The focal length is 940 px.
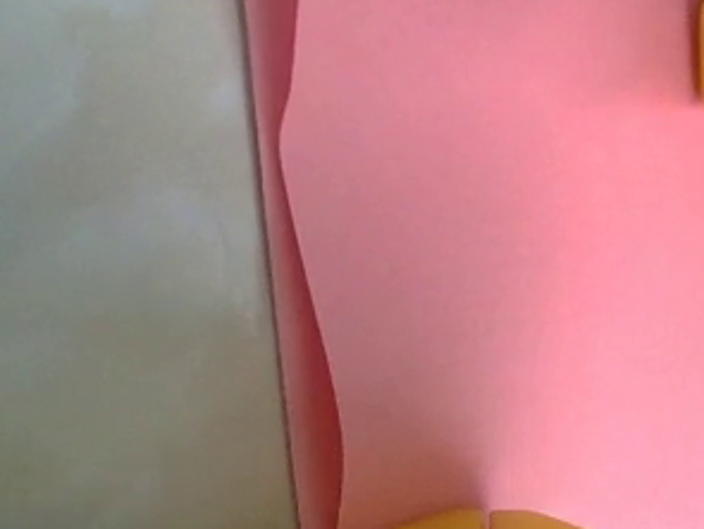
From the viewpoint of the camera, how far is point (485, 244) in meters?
0.087

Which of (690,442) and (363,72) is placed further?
(690,442)

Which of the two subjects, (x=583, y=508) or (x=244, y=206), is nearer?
(x=244, y=206)

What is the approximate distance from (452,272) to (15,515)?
4.0 cm

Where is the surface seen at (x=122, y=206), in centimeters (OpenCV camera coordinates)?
(-1.6, -0.4, 6.7)

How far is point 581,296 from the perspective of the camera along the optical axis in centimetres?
9.6

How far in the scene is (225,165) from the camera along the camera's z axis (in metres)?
0.071

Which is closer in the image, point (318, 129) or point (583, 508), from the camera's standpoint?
point (318, 129)

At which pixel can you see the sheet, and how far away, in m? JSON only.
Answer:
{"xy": [540, 153], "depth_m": 0.088}

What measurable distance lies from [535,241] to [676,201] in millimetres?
22

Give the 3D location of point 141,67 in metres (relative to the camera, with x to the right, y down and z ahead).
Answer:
(-0.014, -0.013, 0.066)

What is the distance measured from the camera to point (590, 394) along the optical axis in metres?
0.101

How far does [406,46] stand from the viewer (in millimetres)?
77

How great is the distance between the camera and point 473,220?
86 millimetres

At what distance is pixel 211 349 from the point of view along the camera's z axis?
7.4cm

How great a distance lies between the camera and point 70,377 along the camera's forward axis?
0.068m

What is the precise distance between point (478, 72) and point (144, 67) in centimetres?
3.0
